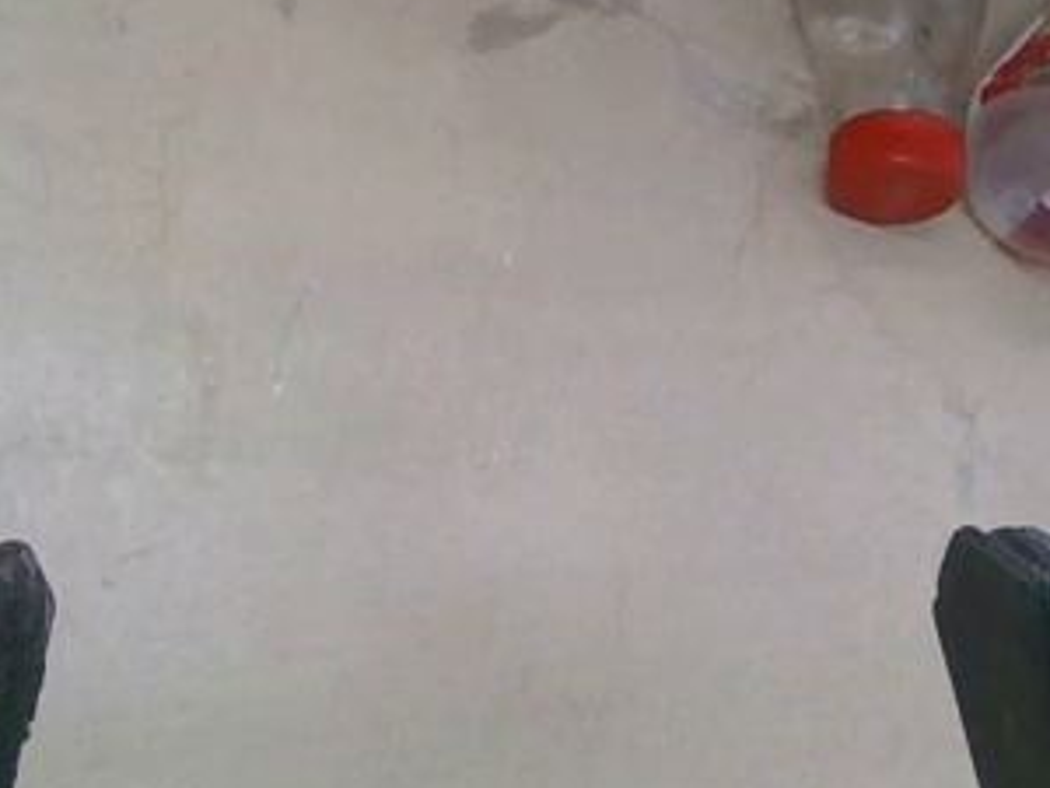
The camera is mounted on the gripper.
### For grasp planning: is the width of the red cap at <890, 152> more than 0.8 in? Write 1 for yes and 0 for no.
1

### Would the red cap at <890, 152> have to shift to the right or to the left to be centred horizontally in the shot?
Left.

